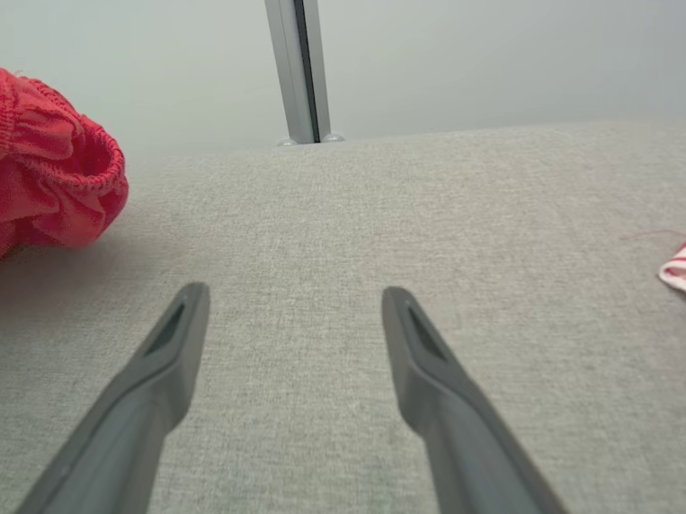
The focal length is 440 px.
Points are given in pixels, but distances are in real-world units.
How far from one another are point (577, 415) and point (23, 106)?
24.1 cm

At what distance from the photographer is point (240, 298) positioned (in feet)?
0.703

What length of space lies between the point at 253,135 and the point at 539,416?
60.9cm

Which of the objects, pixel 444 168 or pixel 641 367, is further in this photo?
pixel 444 168

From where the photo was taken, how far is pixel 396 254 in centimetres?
23.3

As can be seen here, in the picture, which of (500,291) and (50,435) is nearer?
(50,435)

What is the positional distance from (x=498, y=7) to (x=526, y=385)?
545 mm

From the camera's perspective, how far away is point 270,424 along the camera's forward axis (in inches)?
6.33

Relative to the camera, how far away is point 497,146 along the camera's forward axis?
34.0cm

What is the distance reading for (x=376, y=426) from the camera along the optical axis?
0.159 m

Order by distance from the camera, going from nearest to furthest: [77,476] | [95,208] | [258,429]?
1. [77,476]
2. [258,429]
3. [95,208]

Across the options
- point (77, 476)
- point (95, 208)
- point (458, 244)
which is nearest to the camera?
point (77, 476)

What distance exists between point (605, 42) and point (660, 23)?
61 millimetres

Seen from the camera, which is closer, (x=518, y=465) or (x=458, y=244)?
(x=518, y=465)

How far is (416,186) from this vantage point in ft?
0.956

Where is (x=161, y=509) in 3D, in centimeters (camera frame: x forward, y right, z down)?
(13.9, -6.1, 8.5)

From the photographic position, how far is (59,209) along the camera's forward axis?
0.196 meters

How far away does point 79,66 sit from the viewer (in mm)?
619

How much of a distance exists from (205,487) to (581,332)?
15.8 cm

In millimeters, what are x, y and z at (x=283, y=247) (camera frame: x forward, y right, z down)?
(247, -34, -6)

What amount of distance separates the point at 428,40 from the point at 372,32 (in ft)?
0.240

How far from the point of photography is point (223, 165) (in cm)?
35.9

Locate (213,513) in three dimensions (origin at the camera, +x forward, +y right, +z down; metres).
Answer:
(0.138, -0.043, 0.085)
